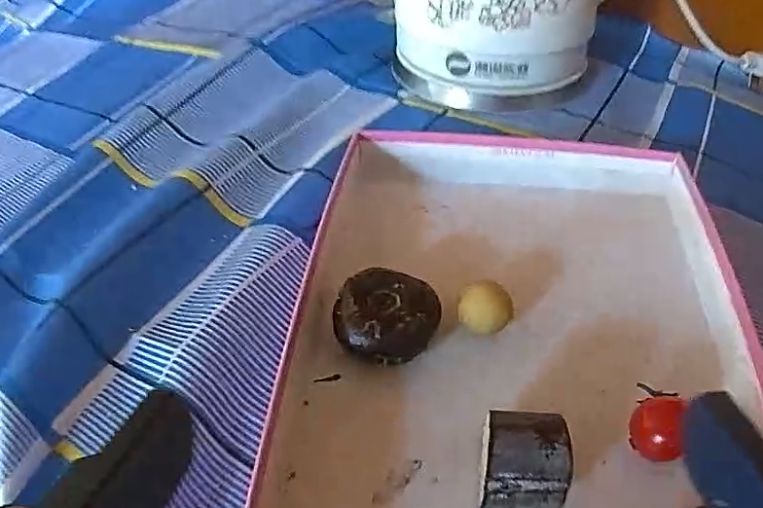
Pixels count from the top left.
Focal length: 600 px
Operator: For the dark round fruit at (x=387, y=315), the stationary target, which direction must the pink-rimmed tray at (x=716, y=266) be moved horizontally in the image?
Robot: Left.
Operator: Compared with 30 mm, is the dark round fruit at (x=387, y=315) narrower?
Robot: No.
Operator: For the cherry tomato at (x=654, y=427), the stationary target, which direction must the small yellow round fruit at (x=487, y=308) be moved horizontally in the image?
Robot: Right.
Operator: In the image, is the cherry tomato at (x=654, y=427) up or down from the pink-rimmed tray at (x=716, y=266)?
Robot: Down.
Operator: From the small yellow round fruit at (x=487, y=308), is the cherry tomato at (x=654, y=427) down or up in the frame?
Robot: Down.
Operator: To get to the dark round fruit at (x=387, y=315), does the cherry tomato at (x=654, y=427) need to travel up or down in the frame?
Robot: Up.
